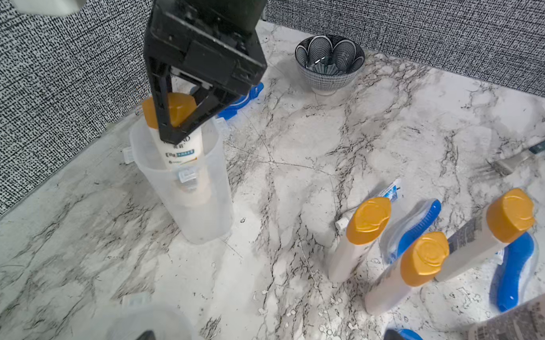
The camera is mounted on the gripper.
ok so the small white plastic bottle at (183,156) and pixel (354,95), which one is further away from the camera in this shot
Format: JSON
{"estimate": "pixel (354,95)"}
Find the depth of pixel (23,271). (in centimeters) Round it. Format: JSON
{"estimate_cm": 28}
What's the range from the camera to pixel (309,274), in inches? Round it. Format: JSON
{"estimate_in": 11}
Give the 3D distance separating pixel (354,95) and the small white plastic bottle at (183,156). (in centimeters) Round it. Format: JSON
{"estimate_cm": 35}
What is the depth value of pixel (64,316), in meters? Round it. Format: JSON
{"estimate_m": 0.25}
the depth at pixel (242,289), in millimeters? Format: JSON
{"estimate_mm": 277}
